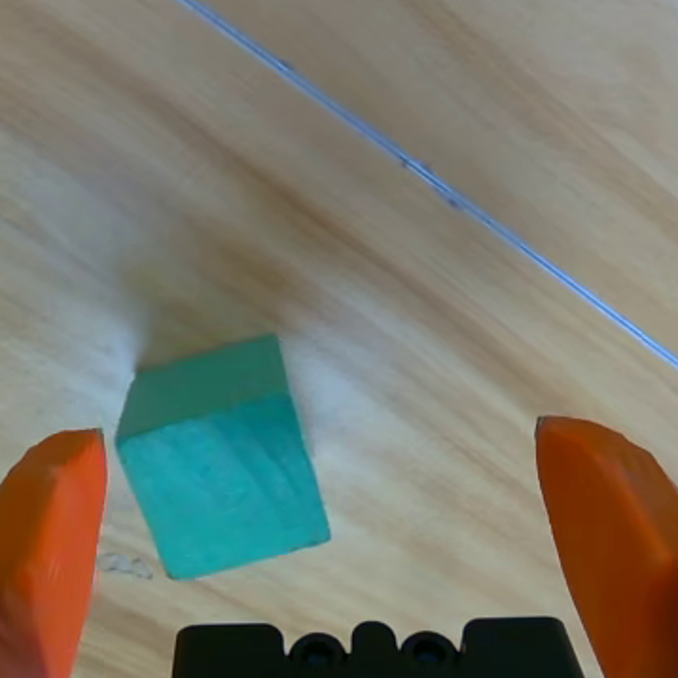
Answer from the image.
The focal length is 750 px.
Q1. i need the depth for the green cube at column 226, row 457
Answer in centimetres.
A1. 16.5 cm

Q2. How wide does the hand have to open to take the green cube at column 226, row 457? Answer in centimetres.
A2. 4.0 cm

